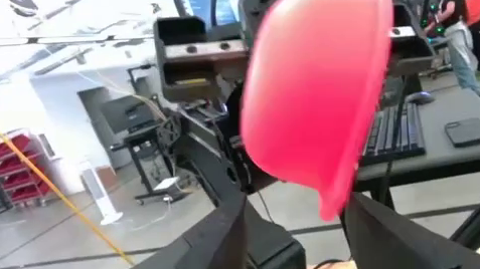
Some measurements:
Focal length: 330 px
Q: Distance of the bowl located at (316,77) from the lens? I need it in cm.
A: It's roughly 8.0 cm from the lens.
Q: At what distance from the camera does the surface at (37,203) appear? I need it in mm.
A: I'd estimate 6162 mm.
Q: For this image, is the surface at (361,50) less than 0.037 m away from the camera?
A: No.
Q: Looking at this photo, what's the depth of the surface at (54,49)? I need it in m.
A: 5.071 m or so.
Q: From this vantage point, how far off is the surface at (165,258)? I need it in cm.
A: Looks like 6.2 cm.
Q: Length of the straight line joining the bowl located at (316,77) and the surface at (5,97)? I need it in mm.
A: Just about 6244 mm.
